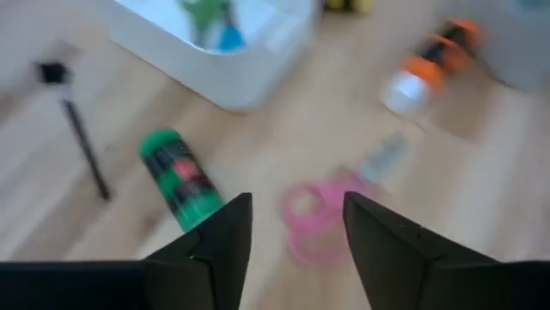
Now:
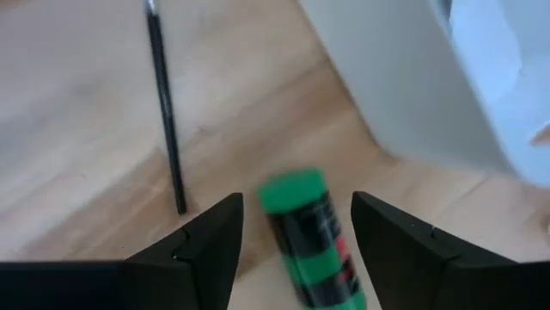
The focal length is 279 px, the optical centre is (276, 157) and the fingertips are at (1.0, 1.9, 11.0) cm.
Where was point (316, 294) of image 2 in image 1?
[175, 198]
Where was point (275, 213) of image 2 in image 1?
[147, 158]
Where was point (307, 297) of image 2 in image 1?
[173, 203]
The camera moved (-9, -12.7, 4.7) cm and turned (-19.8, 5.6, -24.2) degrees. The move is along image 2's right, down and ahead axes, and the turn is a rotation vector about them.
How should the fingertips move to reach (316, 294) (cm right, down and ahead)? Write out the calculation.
Match in image 1: (175, 198)
Lens distortion: small
Without the rotation = (175, 198) rotated by (19.8, -5.6, 24.2) degrees = (152, 48)
Disparity in y = 48 - 294 = -246 px
Pixels from centre = 48 - 157 = -109 px
Depth = (focal length * move down - pixels from centre * move ahead) / disparity = (279 * (-12.7) - (-109) * 4.7) / (-246) = (-3543.3 - (-512.3)) / (-246) = -3031 / (-246) = 12.3 cm
Right of the camera = (x - centre x) * depth / focal length = (316 - 276) * 12.3 / 279 = 1.8 cm
Down from the camera = (y - centre y) * depth / focal length = (294 - 157) * 12.3 / 279 = 6.0 cm
From the fingertips = (right, down, depth) - fingertips = (1.8, 6.0, 12.3) - (1.0, 1.9, 11.0) = (0.8, 4.1, 1.3) cm
If I closed now, would that point be between the fingertips? no
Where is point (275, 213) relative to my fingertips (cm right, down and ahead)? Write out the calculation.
Match in image 1: (147, 158)
Lens distortion: small
Without the rotation = (147, 158) rotated by (19.8, -5.6, 24.2) degrees = (133, -12)
Disparity in y = -12 - 213 = -225 px
Pixels from centre = -12 - 157 = -169 px
Depth = (focal length * move down - pixels from centre * move ahead) / disparity = (279 * (-12.7) - (-169) * 4.7) / (-225) = (-3543.3 - (-794.3)) / (-225) = -2749 / (-225) = 12.2 cm
Right of the camera = (x - centre x) * depth / focal length = (275 - 276) * 12.2 / 279 = 0.0 cm
Down from the camera = (y - centre y) * depth / focal length = (213 - 157) * 12.2 / 279 = 2.4 cm
From the fingertips = (right, down, depth) - fingertips = (0.0, 2.4, 12.2) - (1.0, 1.9, 11.0) = (-1.0, 0.5, 1.2) cm
If I closed now, would that point be between the fingertips? maybe
